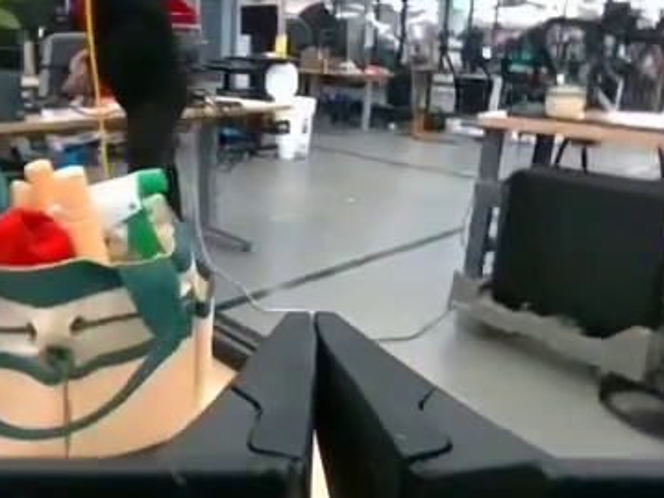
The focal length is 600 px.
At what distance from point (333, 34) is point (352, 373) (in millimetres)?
6174

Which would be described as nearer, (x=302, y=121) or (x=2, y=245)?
(x=2, y=245)

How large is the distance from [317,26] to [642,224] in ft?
14.471

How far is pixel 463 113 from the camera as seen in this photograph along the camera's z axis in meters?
6.103

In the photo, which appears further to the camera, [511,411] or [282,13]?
[282,13]

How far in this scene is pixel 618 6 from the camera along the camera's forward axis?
278.0 centimetres

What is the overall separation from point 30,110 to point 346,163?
11.222 feet

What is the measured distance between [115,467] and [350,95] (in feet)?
20.754

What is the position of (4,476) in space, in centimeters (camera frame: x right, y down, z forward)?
(-1.9, 1.3, 3.3)

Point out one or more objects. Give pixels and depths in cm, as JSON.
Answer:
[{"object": "table", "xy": [47, 121], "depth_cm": 222.9}]

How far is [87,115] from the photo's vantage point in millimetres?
2416

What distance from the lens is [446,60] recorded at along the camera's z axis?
19.611 ft

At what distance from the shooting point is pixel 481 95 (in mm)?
6001

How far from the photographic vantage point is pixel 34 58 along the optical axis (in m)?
3.008

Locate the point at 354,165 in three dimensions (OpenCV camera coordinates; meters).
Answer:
(0.179, -0.751, 5.435)

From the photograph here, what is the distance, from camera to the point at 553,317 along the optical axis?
2361mm

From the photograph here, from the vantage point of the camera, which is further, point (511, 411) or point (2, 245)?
point (511, 411)

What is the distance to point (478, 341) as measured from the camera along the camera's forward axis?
248.8 centimetres
